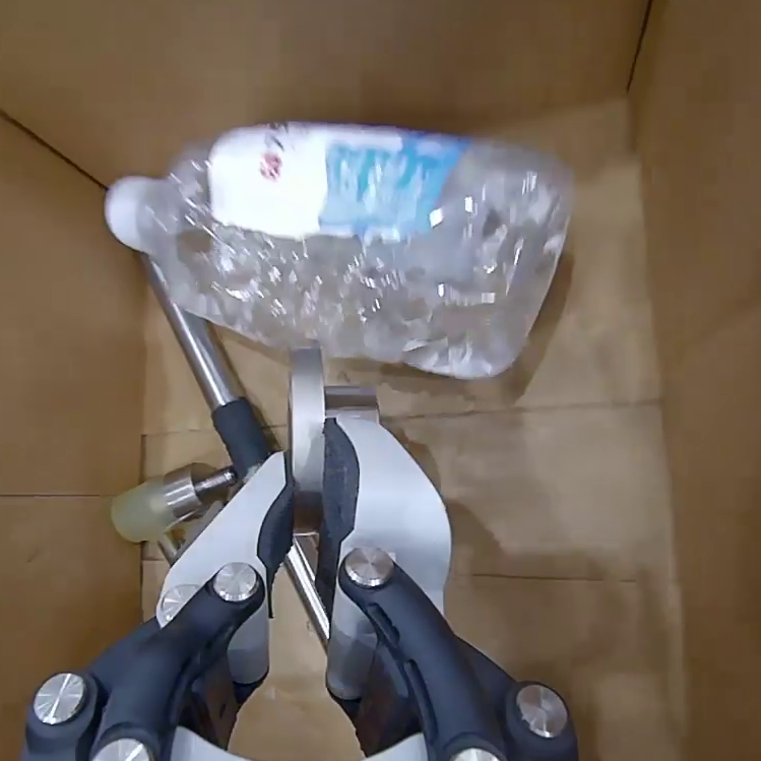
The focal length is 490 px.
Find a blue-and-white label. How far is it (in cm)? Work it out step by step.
Location: (330, 182)
Endpoints: (335, 235), (337, 126)
Apparent size = √((337 - 335)² + (235 - 126)²) = 109 px
True size ≈ 3.4 cm
Depth = focal length · true size / apparent size = 490 · 3.4 / 109 = 15.3 cm
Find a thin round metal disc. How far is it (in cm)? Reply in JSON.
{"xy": [303, 403], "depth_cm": 12.1}
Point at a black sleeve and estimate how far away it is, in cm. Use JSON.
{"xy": [241, 434], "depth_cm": 20.4}
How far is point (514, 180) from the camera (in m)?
0.136
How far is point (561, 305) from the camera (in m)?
0.172
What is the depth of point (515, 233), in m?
0.141
